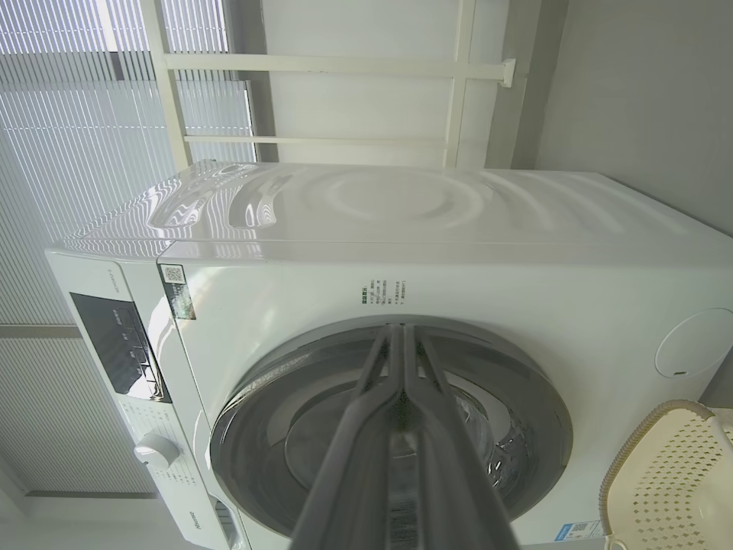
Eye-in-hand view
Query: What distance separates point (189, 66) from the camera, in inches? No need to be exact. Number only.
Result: 46
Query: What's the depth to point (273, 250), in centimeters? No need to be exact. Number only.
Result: 41
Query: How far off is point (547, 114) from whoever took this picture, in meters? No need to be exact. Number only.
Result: 1.06
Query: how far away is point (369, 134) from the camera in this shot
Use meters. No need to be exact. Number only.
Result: 1.30
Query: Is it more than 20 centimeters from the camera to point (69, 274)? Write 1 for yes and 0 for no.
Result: 1
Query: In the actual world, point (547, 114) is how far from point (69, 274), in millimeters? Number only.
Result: 1147
